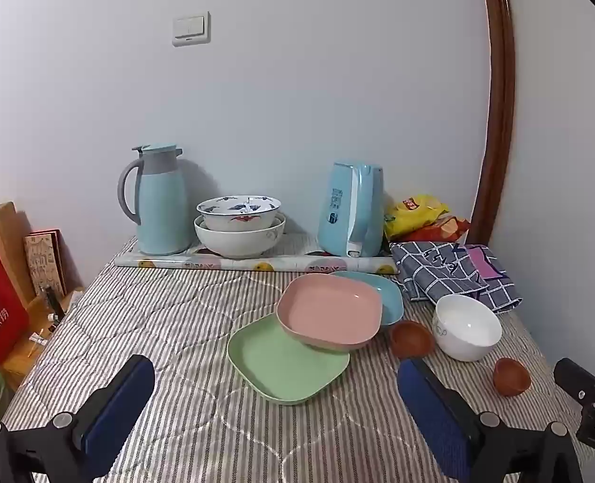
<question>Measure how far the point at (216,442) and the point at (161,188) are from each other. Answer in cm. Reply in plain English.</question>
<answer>The point at (216,442) and the point at (161,188) sit about 48.5 cm from each other.</answer>
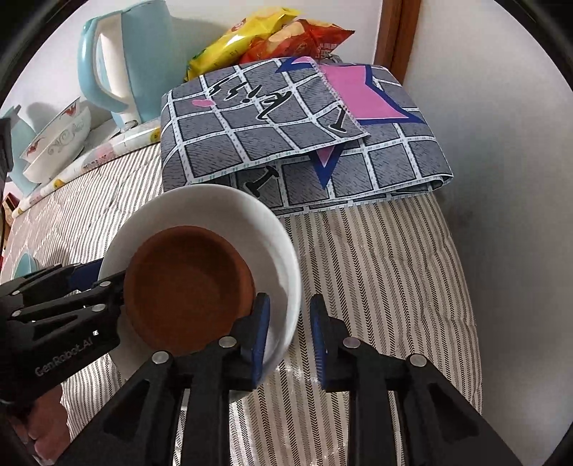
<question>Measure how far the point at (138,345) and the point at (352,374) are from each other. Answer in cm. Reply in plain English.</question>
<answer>The point at (138,345) and the point at (352,374) sit about 11.3 cm from each other.</answer>
